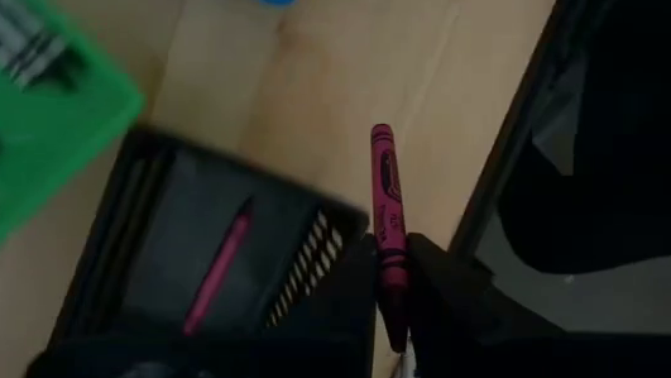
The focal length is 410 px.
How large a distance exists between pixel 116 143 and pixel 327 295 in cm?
19.2

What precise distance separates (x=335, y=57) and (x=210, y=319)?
0.171 meters

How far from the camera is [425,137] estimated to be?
9.91 inches

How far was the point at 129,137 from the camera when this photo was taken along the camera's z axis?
0.214 metres

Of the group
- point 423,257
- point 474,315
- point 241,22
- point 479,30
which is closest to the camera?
point 474,315

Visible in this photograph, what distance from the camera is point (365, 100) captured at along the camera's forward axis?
23.8 cm

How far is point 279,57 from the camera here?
0.729 ft

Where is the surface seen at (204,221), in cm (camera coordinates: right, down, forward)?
(-7.5, 1.9, 23.7)

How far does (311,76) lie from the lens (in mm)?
228

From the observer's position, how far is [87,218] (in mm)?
227

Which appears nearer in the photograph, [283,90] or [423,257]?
[423,257]

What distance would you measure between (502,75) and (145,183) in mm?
218

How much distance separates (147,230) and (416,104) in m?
0.171

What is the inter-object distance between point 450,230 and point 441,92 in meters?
0.092

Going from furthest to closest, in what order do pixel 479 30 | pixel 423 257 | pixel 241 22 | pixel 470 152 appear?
pixel 470 152 → pixel 479 30 → pixel 241 22 → pixel 423 257

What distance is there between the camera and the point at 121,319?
0.241 metres

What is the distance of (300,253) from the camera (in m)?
0.248

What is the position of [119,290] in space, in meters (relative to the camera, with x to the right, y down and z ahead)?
(-0.121, 0.057, 0.234)

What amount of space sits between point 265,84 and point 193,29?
44 millimetres

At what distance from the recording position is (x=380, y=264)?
91mm

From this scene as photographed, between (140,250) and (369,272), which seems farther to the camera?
(140,250)

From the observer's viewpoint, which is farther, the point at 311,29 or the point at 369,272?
the point at 311,29

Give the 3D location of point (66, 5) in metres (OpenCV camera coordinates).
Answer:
(-0.127, -0.087, 0.196)
